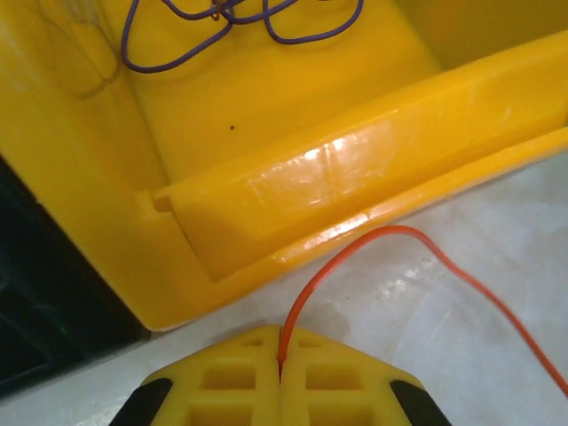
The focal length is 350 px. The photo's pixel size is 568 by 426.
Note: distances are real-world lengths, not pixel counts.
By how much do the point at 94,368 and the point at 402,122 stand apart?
98 millimetres

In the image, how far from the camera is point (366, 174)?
68mm

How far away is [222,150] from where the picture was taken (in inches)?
4.24

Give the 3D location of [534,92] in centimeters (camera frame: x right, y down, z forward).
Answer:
(5.3, -2.6, 7.2)

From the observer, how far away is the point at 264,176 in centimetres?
6.1

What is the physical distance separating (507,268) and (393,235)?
0.035 metres

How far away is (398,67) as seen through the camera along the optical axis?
0.118 m

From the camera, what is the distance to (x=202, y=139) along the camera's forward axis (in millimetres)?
108

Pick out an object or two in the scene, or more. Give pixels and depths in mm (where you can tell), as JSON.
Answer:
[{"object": "single orange cable", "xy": [377, 232]}, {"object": "purple wire", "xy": [211, 40]}, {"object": "yellow bin", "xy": [355, 169], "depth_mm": 67}]

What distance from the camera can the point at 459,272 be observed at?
0.102m

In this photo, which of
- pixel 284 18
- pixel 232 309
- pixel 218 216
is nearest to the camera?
pixel 218 216

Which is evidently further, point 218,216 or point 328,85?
point 328,85

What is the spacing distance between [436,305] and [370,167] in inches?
2.15

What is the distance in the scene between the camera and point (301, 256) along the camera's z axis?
0.227 ft

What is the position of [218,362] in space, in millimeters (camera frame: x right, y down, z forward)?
(-12, 30, 72)

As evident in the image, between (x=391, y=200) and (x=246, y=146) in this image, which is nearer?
(x=391, y=200)

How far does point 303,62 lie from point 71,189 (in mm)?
92

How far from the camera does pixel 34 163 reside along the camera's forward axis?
0.148ft
